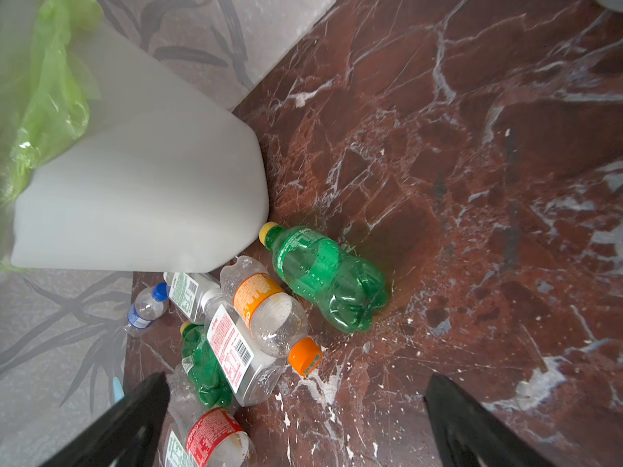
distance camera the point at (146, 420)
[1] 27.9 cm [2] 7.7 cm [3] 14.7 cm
2
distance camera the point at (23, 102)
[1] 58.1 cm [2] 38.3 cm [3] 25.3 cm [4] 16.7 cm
4
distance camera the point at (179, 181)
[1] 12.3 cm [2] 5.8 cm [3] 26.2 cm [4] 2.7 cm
3
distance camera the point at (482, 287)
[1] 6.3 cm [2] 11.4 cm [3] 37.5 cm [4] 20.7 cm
4
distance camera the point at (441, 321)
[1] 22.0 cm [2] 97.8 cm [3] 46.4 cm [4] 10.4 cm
1
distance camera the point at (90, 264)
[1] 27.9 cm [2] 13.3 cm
1
